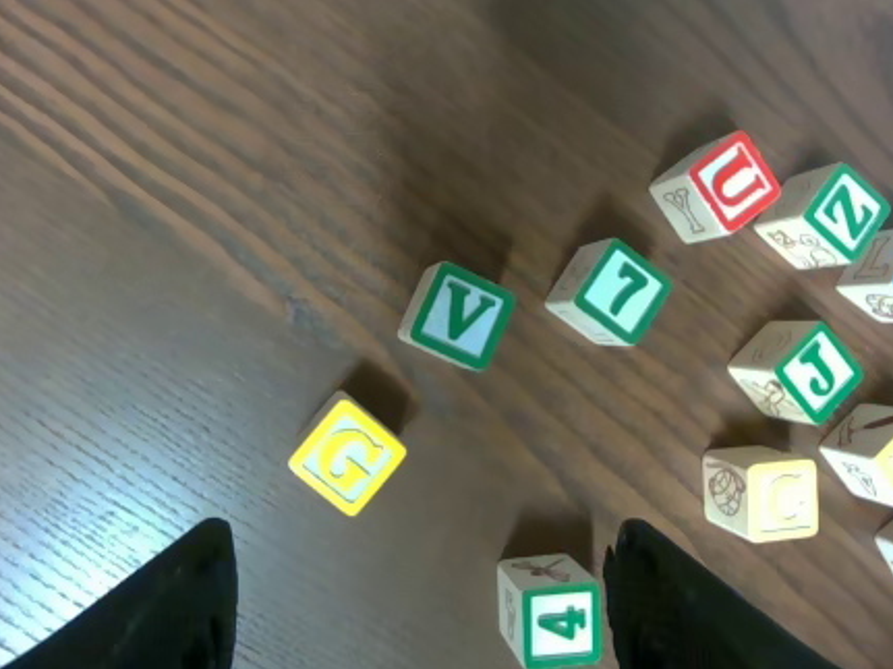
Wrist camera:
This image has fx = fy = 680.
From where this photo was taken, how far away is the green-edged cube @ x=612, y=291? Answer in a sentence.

It's roughly 24.5cm from the lens.

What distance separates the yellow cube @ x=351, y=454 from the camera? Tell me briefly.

Somewhere near 22.9cm.

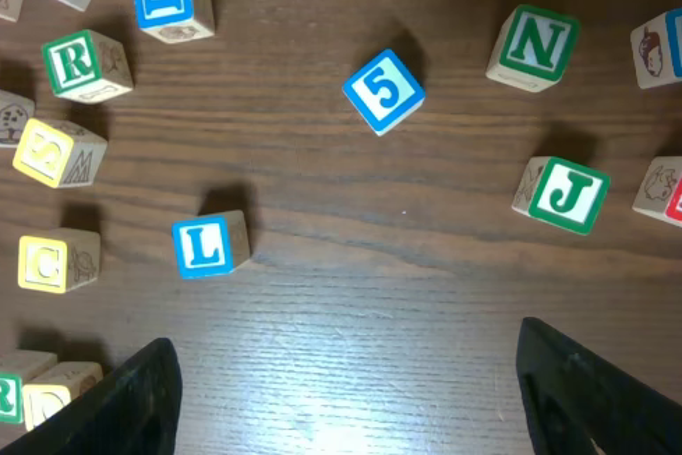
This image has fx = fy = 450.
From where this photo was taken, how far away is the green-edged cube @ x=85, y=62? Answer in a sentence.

It's roughly 23.7cm from the lens.

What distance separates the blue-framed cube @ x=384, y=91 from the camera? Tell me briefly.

Somewhere near 21.8cm.

